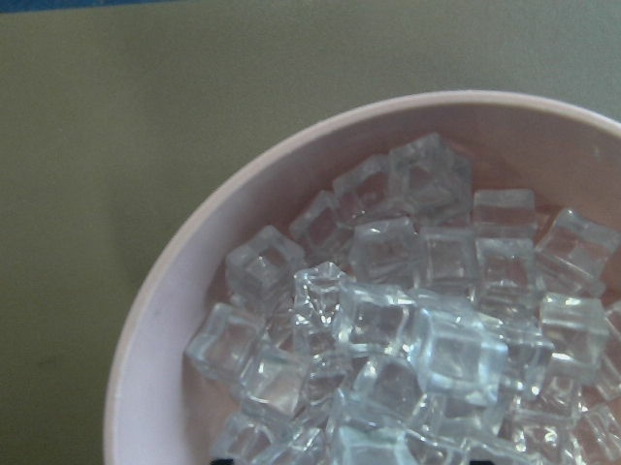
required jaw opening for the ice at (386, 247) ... 1.0 inches
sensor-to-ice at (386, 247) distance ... 6.6 inches
